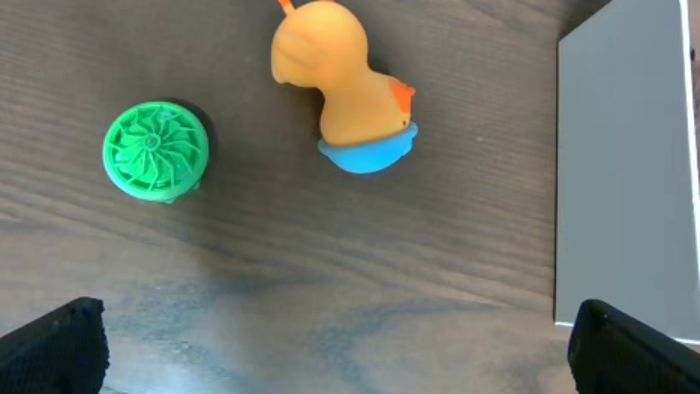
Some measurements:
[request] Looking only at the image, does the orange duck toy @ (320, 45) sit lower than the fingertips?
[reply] no
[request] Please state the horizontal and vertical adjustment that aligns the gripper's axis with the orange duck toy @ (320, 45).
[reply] 0.6 cm to the left, then 1.1 cm up
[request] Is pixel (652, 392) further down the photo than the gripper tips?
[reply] yes
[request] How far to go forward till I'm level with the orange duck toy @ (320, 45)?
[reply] about 17.9 cm
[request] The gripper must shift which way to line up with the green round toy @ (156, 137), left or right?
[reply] left
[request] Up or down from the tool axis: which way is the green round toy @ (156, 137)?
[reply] down
